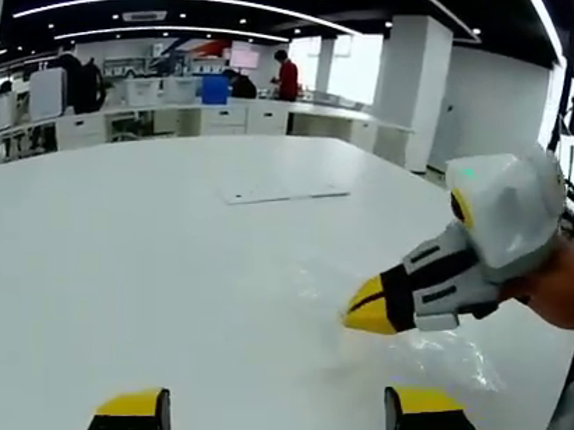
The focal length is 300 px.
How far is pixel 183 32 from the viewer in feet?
18.993

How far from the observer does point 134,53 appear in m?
5.505

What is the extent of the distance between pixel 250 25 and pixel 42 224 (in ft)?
24.827

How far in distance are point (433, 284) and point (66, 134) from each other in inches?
93.32

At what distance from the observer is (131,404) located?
3.01 inches

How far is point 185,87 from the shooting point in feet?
7.569

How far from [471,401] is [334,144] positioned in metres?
1.173

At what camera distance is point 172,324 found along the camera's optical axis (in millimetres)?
261

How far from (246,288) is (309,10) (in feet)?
21.864

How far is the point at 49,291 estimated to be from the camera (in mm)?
256

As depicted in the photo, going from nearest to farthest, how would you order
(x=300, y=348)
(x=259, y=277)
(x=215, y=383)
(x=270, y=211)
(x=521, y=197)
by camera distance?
(x=521, y=197) → (x=215, y=383) → (x=300, y=348) → (x=259, y=277) → (x=270, y=211)

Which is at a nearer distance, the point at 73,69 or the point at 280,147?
the point at 280,147

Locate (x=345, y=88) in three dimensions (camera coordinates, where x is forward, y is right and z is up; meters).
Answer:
(5.863, 1.264, 2.745)

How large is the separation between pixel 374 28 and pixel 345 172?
19.192 ft

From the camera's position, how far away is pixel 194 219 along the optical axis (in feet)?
1.515

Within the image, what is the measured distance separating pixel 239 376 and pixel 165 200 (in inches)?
15.05

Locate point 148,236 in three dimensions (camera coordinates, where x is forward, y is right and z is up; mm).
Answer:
(394, -200, -27)

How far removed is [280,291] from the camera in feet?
1.101

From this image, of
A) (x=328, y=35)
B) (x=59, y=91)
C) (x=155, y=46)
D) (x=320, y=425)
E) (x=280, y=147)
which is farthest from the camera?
(x=328, y=35)

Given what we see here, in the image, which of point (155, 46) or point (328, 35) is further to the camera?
point (328, 35)

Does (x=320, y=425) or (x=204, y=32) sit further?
(x=204, y=32)

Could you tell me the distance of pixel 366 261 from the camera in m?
0.424

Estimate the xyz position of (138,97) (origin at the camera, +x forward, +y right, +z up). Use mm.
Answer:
(1972, -1131, 963)
